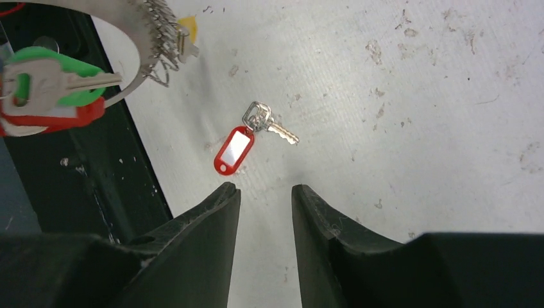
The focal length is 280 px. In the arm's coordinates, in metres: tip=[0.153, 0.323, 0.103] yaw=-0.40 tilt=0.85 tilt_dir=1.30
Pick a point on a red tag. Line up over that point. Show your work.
Red tag: at (237, 145)
Where the gripper would land: (281, 170)
Offset right in the picture ≈ -0.041 m
Offset up in the picture ≈ 0.022 m
Picture right, in the arm's axes = (cos(yaw), sin(yaw)) = (cos(-0.40), sin(-0.40)) = (0.921, -0.389)
Picture up, in the arm's axes = (-sin(yaw), cos(yaw)) = (0.389, 0.921)
Move = offset right · picture right + offset up · picture up = -0.041 · (0.921, -0.389) + 0.022 · (0.389, 0.921) = (-0.029, 0.036) m
Target = tip + move = (0.153, 0.323) + (-0.029, 0.036) = (0.124, 0.359) m
Distance to move = √((-0.029)² + 0.036²) = 0.046 m
Lined up to begin with (within 0.02 m)? 0.046 ≥ 0.02, so no
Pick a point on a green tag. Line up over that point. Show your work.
Green tag: at (80, 99)
Where the gripper would land: (281, 170)
Offset right in the picture ≈ -0.074 m
Offset up in the picture ≈ 0.042 m
Picture right, in the arm's axes = (cos(yaw), sin(yaw)) = (cos(-0.40), sin(-0.40)) = (0.921, -0.389)
Picture up, in the arm's axes = (-sin(yaw), cos(yaw)) = (0.389, 0.921)
Move = offset right · picture right + offset up · picture up = -0.074 · (0.921, -0.389) + 0.042 · (0.389, 0.921) = (-0.052, 0.067) m
Target = tip + move = (0.153, 0.323) + (-0.052, 0.067) = (0.101, 0.390) m
Distance to move = √((-0.052)² + 0.067²) = 0.085 m
Lined up to begin with (within 0.02 m)? 0.085 ≥ 0.02, so no
